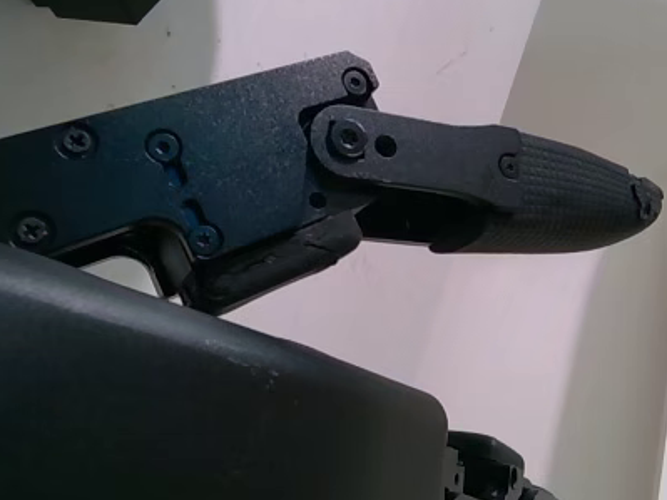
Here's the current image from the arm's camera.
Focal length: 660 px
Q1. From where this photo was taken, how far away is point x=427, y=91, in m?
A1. 0.606

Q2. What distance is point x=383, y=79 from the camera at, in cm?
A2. 51.9

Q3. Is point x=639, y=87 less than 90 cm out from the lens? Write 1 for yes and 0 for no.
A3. 0

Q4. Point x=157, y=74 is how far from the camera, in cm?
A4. 30.6

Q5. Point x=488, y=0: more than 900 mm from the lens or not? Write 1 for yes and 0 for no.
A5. 0

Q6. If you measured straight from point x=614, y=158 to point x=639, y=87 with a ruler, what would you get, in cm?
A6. 16.6

